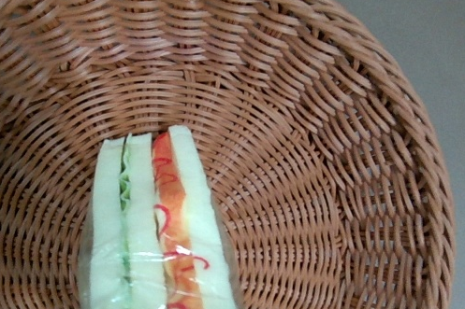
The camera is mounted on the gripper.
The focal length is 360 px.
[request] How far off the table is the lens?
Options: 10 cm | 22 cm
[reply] 22 cm
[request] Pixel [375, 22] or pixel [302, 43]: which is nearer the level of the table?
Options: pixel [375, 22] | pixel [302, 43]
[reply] pixel [375, 22]
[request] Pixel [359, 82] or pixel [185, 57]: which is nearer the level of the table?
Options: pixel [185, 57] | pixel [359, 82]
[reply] pixel [185, 57]
